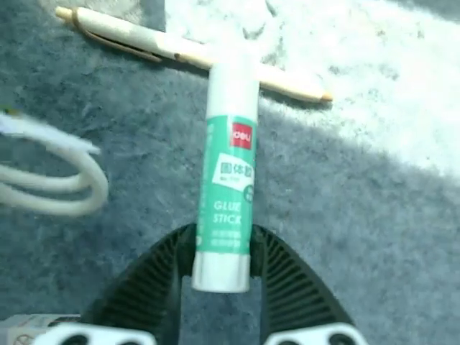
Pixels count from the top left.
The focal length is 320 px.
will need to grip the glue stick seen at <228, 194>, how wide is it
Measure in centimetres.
2.0 centimetres
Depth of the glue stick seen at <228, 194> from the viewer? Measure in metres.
0.119 metres
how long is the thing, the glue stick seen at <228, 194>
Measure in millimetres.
86 millimetres
